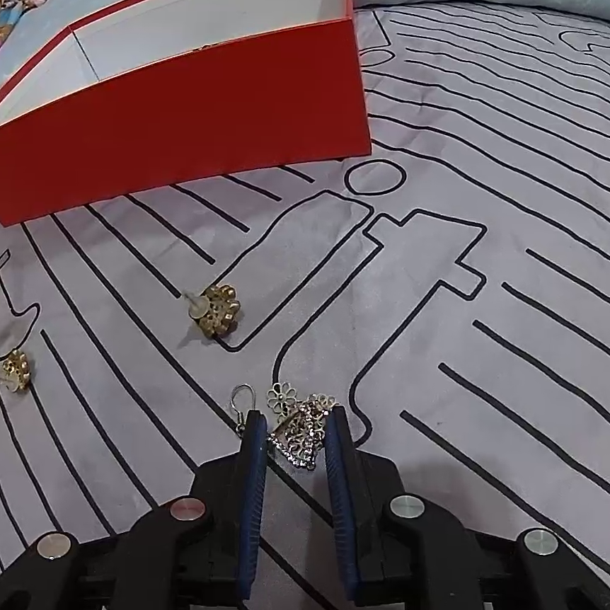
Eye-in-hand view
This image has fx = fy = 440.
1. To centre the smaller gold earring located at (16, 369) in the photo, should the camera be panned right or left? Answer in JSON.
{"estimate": "left"}
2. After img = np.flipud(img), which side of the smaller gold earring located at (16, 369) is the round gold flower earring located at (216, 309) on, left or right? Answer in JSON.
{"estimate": "right"}
